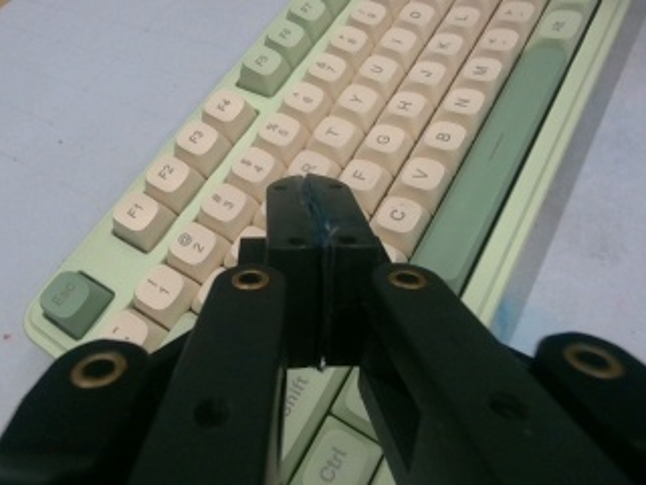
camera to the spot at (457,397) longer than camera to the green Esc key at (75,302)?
no
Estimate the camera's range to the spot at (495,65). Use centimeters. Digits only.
17.9
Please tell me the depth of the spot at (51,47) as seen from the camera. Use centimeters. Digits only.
28.7
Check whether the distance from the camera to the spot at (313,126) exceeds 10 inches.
no
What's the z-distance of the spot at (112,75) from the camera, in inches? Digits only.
10.3
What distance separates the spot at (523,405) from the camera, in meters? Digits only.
0.054
